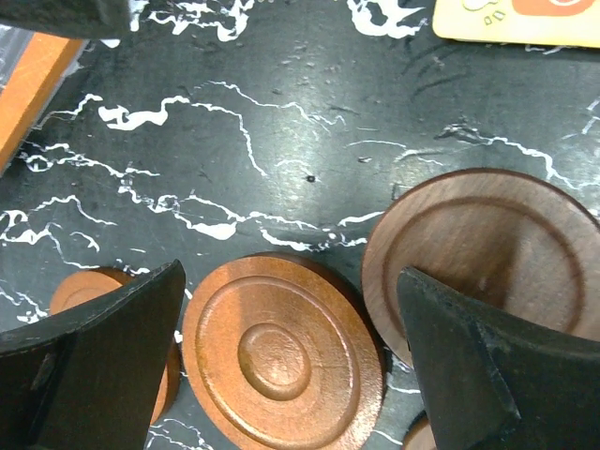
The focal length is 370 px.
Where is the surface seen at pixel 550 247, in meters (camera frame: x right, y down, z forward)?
(0.093, 0.007, 0.131)

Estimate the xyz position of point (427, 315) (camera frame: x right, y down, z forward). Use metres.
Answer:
(0.042, 0.028, 0.116)

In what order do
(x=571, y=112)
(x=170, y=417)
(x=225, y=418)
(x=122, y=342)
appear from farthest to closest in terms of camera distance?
(x=170, y=417)
(x=225, y=418)
(x=571, y=112)
(x=122, y=342)

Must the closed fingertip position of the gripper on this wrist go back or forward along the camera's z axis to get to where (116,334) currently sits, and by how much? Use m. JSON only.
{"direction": "back", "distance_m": 0.055}

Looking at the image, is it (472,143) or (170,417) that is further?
(170,417)

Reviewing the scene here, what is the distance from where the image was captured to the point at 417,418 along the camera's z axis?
0.540 ft

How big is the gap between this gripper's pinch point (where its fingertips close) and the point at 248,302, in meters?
0.043

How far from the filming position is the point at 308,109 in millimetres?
165

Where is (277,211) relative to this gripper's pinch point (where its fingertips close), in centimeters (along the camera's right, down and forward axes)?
(-0.6, -2.7, 3.0)

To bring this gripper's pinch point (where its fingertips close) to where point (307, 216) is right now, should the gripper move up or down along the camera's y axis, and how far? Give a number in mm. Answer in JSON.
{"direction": "up", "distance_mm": 24}

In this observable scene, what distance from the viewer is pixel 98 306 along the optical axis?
98 millimetres

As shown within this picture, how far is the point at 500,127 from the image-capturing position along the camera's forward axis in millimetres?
135

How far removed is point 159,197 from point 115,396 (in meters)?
0.133

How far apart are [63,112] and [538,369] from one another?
0.893 ft

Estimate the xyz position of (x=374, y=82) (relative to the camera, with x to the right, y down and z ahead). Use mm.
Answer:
(34, -60, 151)

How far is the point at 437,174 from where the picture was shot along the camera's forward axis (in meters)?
0.147

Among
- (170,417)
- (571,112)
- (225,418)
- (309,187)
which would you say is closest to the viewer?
(571,112)

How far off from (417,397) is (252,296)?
0.088m

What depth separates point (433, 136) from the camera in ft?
0.476

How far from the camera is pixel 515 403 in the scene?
0.228 ft

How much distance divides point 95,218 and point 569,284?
25.0cm

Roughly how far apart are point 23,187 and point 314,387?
0.804 ft

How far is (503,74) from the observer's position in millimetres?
132

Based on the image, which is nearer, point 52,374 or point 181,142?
point 52,374

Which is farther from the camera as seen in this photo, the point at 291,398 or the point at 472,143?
the point at 291,398

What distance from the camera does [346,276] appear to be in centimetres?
16.9

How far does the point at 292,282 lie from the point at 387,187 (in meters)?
0.060
